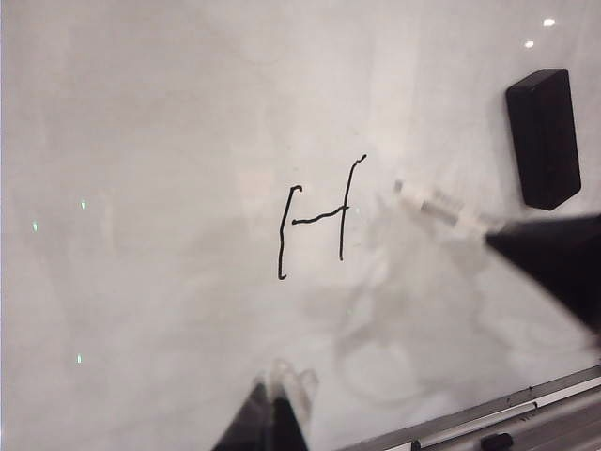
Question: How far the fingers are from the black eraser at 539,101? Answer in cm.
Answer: Approximately 37.3 centimeters.

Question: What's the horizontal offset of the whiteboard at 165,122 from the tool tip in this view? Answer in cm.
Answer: Left: 8.4 centimeters.

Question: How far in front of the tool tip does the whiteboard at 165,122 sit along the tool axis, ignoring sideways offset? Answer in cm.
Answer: Approximately 20.6 centimeters.

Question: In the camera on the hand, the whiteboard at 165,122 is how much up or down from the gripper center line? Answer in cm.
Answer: Up: 0.5 centimeters.

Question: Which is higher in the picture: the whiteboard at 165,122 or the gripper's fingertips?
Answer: The whiteboard at 165,122.

